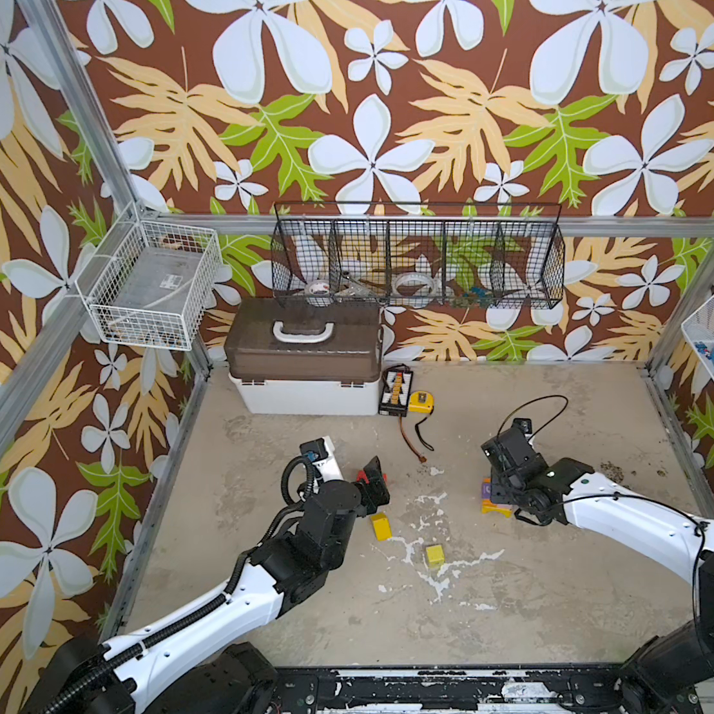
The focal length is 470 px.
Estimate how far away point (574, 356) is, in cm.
126.4
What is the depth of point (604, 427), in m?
1.111
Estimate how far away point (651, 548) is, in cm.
52.2
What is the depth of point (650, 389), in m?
1.217
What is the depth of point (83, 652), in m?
0.429
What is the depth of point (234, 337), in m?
0.974
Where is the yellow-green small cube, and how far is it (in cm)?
(435, 559), 88.7 cm
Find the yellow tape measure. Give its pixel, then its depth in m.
(421, 401), 1.128 m
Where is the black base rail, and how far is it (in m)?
(410, 697), 0.763 m
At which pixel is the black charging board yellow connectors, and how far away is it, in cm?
(397, 380), 117.1 cm
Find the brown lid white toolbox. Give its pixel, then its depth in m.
(288, 357), 0.986 m
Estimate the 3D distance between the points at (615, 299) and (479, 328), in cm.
32.5
